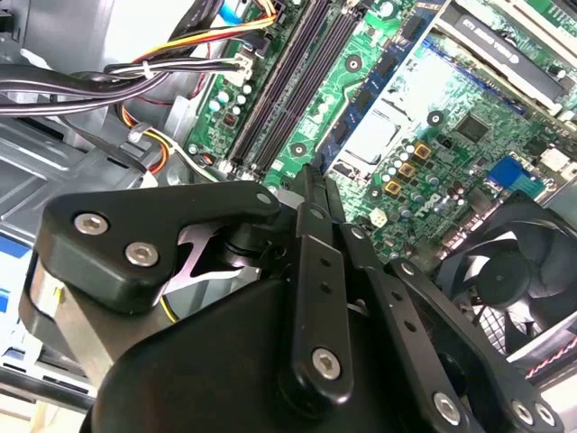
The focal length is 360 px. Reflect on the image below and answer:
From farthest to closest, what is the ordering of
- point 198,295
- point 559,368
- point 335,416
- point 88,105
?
1. point 198,295
2. point 88,105
3. point 559,368
4. point 335,416

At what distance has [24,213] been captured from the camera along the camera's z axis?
0.171 m

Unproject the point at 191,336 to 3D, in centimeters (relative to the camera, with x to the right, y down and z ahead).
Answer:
(-1.7, 2.2, 6.4)

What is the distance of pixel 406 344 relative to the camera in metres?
0.077

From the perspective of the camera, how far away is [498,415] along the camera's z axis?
0.078m

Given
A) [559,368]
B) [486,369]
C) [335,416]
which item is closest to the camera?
[335,416]

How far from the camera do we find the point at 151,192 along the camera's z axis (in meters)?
0.091

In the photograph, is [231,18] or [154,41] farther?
[154,41]

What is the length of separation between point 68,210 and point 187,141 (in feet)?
0.739

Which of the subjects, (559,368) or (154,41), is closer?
(559,368)

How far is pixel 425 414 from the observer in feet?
0.203

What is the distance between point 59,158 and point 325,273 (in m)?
0.275

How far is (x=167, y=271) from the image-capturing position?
7.2cm

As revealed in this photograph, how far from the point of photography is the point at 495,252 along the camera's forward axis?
24.3 cm

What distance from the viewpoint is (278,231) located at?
0.365 feet

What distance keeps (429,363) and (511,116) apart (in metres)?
0.257

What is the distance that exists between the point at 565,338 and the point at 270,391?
0.611 feet

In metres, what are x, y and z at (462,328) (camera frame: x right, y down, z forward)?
(0.050, 0.033, 0.101)

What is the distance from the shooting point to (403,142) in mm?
278

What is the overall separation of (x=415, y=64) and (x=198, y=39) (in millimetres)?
148

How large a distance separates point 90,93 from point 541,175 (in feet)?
1.018

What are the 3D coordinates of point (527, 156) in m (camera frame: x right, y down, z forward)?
(0.189, -0.046, 0.278)

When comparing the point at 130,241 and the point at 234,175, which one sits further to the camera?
the point at 234,175
